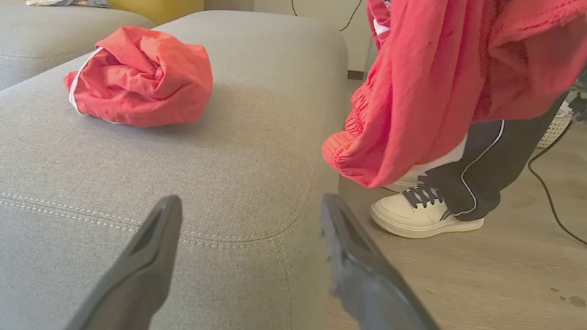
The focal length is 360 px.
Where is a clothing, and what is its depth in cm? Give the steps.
Location: (139, 85)
Endpoints: (82, 65), (210, 93)
Span in the image = √((210 - 82)² + (93 - 65)²) = 131 px
True span ≈ 14.7 cm
Distance = focal length · true span / span in the image = 360 · 14.7 / 131 = 40.4 cm
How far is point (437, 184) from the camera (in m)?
0.817
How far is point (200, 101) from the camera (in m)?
0.399
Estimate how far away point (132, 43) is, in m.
0.397
